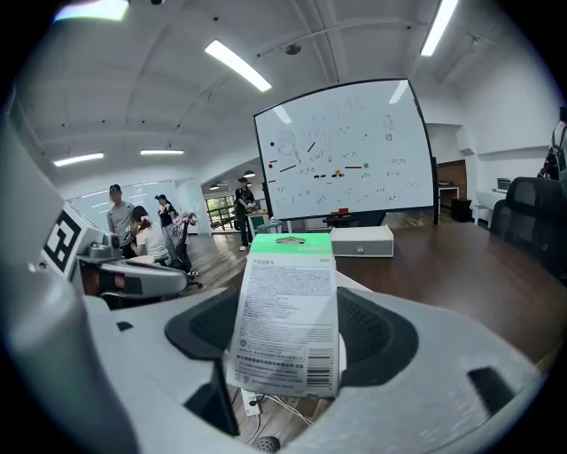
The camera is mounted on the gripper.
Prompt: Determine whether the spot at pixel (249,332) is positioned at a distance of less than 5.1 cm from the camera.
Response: Nope

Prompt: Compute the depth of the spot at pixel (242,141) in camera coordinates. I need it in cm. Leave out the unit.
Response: 352.2

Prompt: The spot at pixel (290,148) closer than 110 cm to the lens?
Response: Yep

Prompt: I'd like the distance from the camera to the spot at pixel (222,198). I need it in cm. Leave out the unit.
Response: 502.9

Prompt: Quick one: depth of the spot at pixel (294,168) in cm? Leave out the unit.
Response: 91.8

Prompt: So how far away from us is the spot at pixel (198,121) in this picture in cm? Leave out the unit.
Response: 296.9

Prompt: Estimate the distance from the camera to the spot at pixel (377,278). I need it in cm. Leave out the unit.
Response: 33.7

